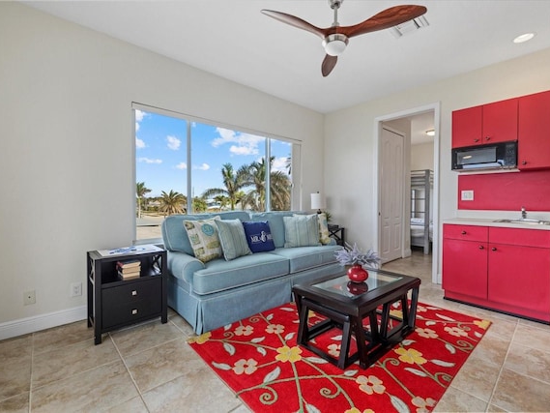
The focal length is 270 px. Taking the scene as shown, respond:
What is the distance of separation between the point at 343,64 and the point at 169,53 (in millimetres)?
2016

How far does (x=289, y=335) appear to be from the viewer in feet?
7.28

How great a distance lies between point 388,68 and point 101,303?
12.8 feet

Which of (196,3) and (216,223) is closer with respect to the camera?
(196,3)

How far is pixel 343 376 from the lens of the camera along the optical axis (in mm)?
1682

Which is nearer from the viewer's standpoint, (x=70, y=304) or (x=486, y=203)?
(x=70, y=304)

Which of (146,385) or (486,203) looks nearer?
(146,385)

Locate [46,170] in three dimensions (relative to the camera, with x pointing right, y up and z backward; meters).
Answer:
(-2.03, 0.32, -2.42)

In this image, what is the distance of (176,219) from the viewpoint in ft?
9.45

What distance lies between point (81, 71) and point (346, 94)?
132 inches

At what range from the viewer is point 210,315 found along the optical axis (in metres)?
2.29

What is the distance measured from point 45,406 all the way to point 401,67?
433cm

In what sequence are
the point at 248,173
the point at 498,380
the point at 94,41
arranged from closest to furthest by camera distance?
the point at 498,380, the point at 94,41, the point at 248,173

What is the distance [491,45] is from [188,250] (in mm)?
3846

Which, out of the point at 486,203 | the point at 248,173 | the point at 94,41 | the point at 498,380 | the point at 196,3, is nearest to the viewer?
the point at 498,380

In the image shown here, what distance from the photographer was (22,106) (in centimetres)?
231

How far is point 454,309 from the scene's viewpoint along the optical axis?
8.96ft

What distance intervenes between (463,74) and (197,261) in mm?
3930

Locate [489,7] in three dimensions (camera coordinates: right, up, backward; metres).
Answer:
(1.79, 1.66, -2.16)

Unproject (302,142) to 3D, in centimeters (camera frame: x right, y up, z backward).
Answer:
(49, 113, -470)

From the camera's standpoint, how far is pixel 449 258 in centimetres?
293

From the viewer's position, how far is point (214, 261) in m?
2.63

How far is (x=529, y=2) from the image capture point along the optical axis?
210 cm
